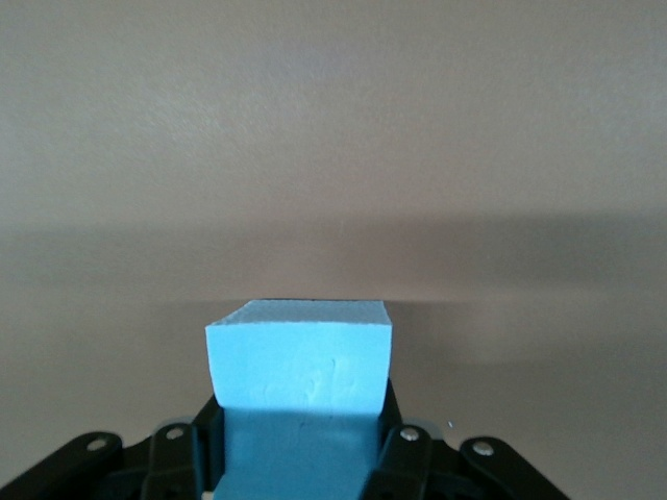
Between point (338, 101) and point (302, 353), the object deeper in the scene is point (338, 101).
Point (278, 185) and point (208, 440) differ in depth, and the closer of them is point (208, 440).
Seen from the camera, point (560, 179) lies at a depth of 6.4 inches.
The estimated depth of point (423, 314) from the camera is 7.1 inches.
